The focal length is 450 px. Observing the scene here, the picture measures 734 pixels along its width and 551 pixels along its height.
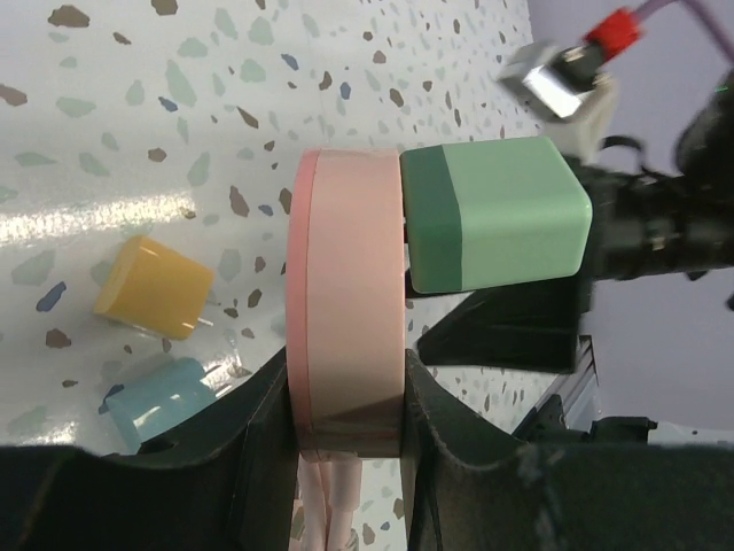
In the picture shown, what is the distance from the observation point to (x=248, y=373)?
0.932 ft

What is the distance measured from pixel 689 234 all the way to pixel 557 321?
0.09 metres

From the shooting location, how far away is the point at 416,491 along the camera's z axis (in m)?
0.09

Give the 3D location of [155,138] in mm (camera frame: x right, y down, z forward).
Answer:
(-123, -79, 249)

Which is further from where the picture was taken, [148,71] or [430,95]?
[430,95]

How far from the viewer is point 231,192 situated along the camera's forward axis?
283 millimetres

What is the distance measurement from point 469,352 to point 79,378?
0.634 feet

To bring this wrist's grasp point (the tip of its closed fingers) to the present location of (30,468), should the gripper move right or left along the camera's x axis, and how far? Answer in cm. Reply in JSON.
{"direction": "left", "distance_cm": 1.8}

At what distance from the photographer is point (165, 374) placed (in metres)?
0.23

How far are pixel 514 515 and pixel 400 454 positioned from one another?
82 millimetres

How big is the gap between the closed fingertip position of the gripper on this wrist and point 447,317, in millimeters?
96

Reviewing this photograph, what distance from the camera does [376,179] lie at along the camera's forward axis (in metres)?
0.11

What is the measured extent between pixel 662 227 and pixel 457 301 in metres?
0.26

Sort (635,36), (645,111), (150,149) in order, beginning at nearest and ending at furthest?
(635,36) < (150,149) < (645,111)

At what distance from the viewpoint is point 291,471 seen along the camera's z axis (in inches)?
4.75

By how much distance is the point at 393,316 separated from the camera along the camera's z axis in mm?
102

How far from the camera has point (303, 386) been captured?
0.346 feet

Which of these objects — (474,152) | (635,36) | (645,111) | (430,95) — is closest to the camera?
(474,152)

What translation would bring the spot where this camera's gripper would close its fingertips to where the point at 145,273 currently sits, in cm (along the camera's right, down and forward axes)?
(-10.2, -2.7, 6.6)

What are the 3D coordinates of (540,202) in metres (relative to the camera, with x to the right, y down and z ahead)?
(0.040, -0.018, 0.107)

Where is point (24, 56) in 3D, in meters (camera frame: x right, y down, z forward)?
(-0.163, -0.103, 0.206)

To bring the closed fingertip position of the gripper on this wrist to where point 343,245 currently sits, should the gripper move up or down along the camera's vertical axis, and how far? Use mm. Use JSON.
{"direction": "up", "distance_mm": 32}

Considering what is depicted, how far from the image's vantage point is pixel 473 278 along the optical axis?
0.384 ft

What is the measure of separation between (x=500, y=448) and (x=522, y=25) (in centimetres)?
76.1

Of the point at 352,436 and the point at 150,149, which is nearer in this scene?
the point at 352,436

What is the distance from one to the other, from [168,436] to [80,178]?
198 millimetres

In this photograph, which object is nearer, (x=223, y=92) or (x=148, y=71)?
(x=148, y=71)
